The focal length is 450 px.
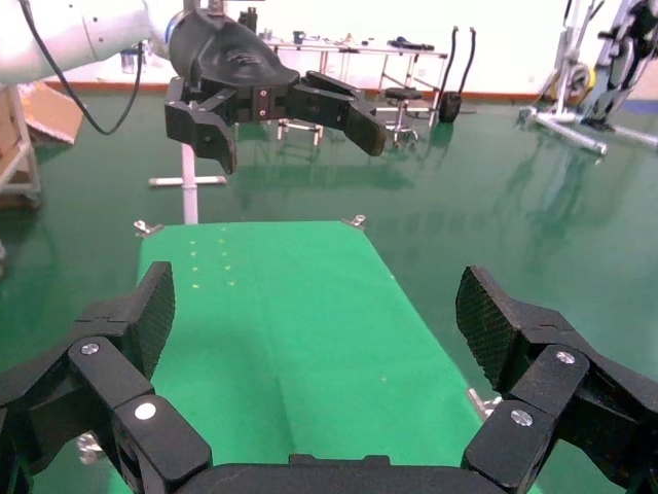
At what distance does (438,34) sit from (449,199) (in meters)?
2.17

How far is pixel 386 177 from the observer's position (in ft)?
10.20

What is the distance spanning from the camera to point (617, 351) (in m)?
1.88

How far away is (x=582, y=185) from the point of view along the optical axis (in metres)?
3.19

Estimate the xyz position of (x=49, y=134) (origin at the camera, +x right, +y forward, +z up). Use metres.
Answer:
(-1.842, 2.805, 0.746)

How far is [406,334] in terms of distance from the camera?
90.5cm

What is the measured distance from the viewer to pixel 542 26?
14.423 ft

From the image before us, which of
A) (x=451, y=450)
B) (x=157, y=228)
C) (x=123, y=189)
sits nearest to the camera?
(x=451, y=450)

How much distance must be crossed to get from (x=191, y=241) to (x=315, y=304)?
36.7cm

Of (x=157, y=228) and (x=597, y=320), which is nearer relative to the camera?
(x=157, y=228)

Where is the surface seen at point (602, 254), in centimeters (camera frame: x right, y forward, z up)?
(143.7, 247.8, -4.1)

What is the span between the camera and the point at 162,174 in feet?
8.71

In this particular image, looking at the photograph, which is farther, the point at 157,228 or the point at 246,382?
the point at 157,228

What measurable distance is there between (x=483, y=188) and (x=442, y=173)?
0.997 ft

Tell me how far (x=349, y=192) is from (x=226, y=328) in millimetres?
2099

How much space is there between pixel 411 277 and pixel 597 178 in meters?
1.95

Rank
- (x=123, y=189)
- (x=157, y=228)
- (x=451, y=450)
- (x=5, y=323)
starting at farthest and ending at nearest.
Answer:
(x=123, y=189) > (x=5, y=323) > (x=157, y=228) > (x=451, y=450)

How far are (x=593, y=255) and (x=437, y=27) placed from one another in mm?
2735

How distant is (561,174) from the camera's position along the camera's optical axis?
10.908 ft

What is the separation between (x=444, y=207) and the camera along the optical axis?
2797mm

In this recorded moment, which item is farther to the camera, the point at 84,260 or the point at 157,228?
the point at 84,260

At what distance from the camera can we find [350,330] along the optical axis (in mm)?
900

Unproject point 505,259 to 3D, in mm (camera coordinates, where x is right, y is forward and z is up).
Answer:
(895, 2372, -66)
